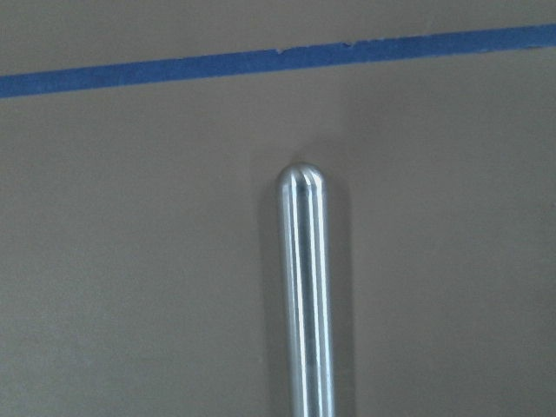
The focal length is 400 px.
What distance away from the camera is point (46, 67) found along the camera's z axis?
0.185 m

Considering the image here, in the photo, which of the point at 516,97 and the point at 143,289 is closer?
the point at 516,97

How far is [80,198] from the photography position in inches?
7.96

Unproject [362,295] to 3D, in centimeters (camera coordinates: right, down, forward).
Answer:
(4.6, 4.6, 22.0)

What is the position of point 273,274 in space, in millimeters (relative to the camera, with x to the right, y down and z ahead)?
(-3, 34, 215)

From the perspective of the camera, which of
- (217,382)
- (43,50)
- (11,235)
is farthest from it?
(217,382)

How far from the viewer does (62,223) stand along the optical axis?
0.205 m

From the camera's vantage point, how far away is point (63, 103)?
0.190 meters

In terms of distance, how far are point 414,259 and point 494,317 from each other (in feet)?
0.196

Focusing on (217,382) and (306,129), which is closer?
(306,129)

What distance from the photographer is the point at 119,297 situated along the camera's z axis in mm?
217

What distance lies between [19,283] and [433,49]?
240 mm

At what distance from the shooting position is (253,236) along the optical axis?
209 mm

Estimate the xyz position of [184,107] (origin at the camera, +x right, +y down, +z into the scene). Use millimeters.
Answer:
(-44, -49, 191)

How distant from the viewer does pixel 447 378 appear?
23.5cm

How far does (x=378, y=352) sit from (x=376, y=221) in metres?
0.078

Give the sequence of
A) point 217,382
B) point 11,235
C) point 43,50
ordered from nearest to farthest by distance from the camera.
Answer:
1. point 43,50
2. point 11,235
3. point 217,382

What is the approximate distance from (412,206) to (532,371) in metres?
0.128

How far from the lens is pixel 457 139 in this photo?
0.198 meters

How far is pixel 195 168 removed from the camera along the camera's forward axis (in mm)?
199

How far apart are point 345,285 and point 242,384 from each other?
0.084 meters

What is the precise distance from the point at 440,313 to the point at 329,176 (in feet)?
0.329

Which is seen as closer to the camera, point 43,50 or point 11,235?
point 43,50
